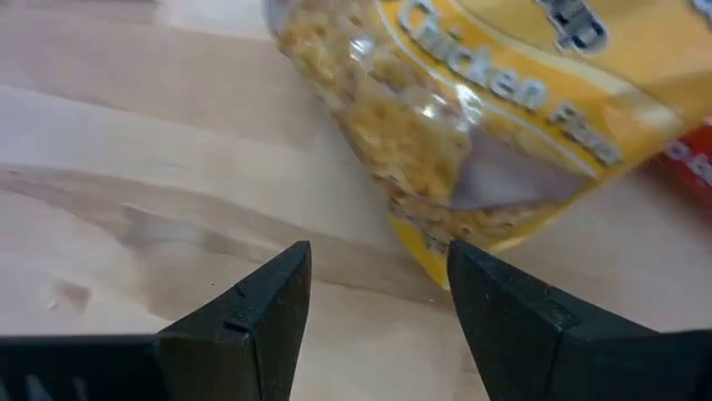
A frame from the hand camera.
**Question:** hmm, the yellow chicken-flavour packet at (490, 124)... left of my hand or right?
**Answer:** I'm going with right.

